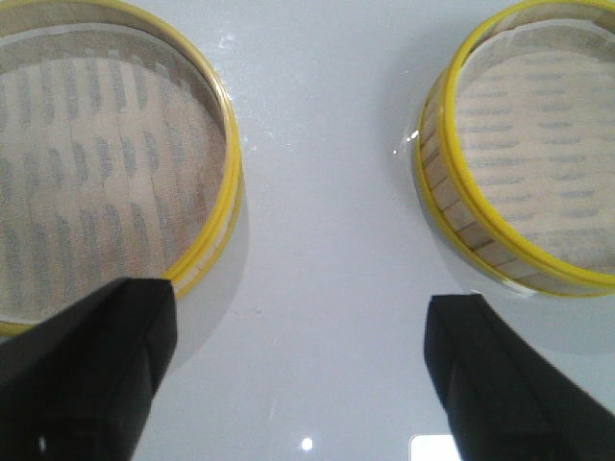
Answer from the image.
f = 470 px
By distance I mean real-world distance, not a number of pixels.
### The point at (4, 339) is how far from the point at (464, 341)?
26.5 cm

### What depth would a depth sensor at the camera report for the point at (157, 256)?
31.3 cm

### Kindly provide the distance between the point at (284, 195) and the point at (140, 252).
11.2 cm

### is the point at (284, 195) behind the point at (140, 252) depth-wise
(Y/N)
Y

